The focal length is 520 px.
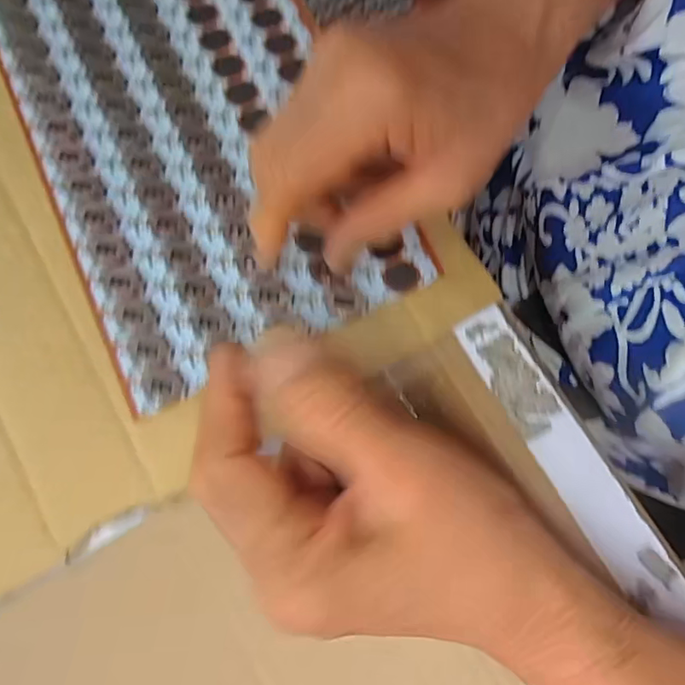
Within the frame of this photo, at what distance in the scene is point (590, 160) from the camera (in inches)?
9.80

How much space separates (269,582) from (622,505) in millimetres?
164

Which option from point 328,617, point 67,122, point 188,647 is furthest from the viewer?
point 188,647

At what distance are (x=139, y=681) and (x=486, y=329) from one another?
10.65 inches

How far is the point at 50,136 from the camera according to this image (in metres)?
0.276

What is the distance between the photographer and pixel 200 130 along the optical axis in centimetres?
27.2

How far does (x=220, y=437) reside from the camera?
17.8 centimetres

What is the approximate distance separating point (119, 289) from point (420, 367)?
14.5 centimetres

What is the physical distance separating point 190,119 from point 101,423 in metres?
0.154

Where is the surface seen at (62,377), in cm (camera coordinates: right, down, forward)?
(-12.8, 1.6, 25.9)

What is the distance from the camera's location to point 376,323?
0.813 ft

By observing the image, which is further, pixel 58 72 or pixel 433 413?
pixel 58 72

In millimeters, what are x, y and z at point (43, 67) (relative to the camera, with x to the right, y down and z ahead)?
(-153, -142, 286)

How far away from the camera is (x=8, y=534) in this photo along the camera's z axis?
246mm

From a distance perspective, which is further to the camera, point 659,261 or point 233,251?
point 233,251

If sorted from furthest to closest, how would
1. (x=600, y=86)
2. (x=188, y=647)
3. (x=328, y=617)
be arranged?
1. (x=188, y=647)
2. (x=600, y=86)
3. (x=328, y=617)

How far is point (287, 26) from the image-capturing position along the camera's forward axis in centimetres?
28.3

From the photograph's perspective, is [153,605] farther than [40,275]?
Yes

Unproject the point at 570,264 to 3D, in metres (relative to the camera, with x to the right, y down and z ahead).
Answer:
(0.124, -0.042, 0.271)

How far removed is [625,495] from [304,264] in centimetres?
18.2

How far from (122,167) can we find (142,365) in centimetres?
10.2

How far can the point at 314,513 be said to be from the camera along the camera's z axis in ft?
0.528

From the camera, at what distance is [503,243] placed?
345 mm
